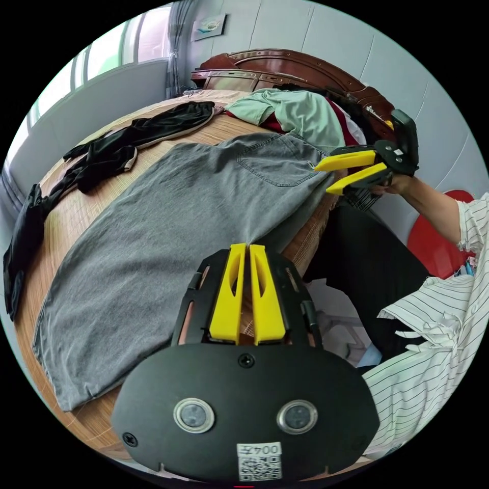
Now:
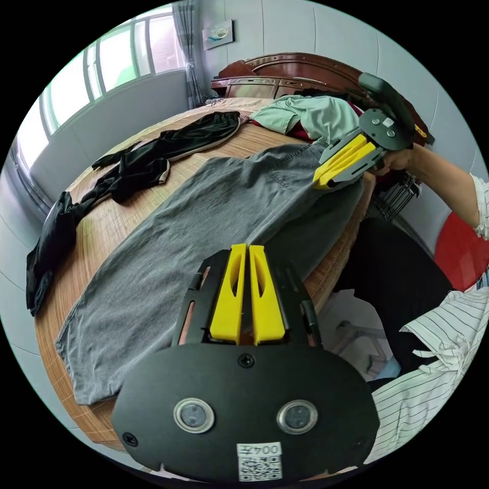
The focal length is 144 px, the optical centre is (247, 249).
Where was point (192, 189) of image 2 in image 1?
[156, 174]
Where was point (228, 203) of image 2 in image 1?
[193, 187]
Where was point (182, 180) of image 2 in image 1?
[147, 166]
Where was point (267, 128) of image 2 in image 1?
[240, 119]
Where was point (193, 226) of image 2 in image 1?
[154, 211]
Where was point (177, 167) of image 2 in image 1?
[144, 155]
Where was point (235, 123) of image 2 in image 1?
[209, 112]
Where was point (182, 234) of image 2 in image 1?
[141, 220]
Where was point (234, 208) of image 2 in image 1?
[197, 192]
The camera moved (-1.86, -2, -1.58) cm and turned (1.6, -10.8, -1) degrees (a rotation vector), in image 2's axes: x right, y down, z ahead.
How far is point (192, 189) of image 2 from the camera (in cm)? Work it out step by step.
In image 1: (156, 174)
Lens distortion: too large to triangulate
Estimated depth: about 31.8 cm
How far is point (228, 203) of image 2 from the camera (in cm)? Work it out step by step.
In image 1: (193, 187)
Lens distortion: too large to triangulate
Estimated depth: about 30.7 cm
